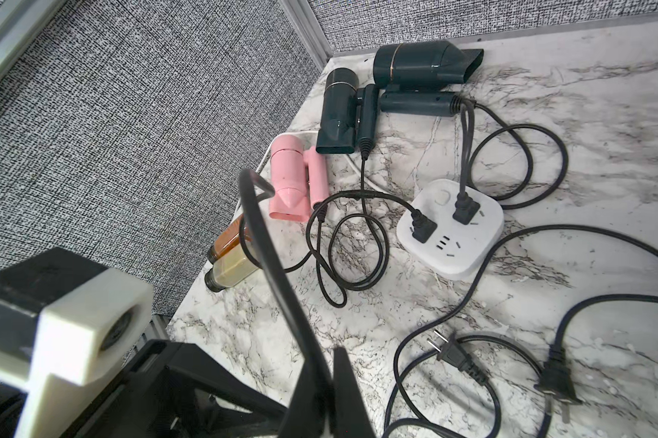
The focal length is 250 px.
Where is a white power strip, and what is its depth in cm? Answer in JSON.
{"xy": [454, 251], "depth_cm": 28.7}
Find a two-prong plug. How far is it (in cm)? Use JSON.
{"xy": [555, 385], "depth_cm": 21.2}
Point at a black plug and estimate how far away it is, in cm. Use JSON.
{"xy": [466, 205], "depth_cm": 27.2}
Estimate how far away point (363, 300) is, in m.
0.35
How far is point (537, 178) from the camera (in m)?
0.30
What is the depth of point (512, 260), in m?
0.28
